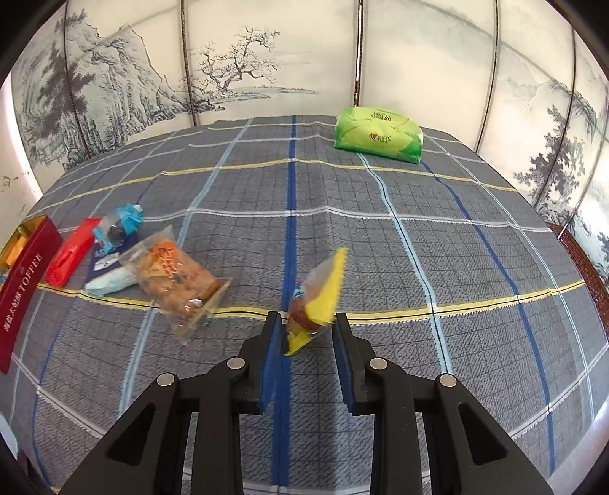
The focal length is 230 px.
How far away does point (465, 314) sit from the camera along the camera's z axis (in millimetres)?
145

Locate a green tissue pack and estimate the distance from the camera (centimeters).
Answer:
(379, 135), 29.9 centimeters

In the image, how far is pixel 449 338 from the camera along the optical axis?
133mm

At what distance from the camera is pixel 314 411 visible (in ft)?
0.354

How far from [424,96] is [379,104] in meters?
0.158

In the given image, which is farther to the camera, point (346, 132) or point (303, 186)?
point (346, 132)

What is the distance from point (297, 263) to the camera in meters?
0.179

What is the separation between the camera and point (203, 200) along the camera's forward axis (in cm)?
24.1

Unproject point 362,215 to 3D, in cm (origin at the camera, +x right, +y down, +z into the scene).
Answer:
(5.6, -4.1, 22.1)

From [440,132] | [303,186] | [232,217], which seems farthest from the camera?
[440,132]

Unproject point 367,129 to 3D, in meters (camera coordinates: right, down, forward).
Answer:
(0.092, -0.190, 0.300)

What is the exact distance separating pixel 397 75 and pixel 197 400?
77.8 centimetres

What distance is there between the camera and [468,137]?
1.979ft

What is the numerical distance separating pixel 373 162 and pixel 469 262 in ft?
0.655

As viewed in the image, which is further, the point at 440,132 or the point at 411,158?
the point at 440,132

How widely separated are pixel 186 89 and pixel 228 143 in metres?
0.406

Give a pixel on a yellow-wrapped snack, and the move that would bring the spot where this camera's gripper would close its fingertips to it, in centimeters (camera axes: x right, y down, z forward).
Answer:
[320, 293], offset (0.5, -2.1, -2.9)

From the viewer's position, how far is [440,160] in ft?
1.127

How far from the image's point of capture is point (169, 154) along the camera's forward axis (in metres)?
0.363
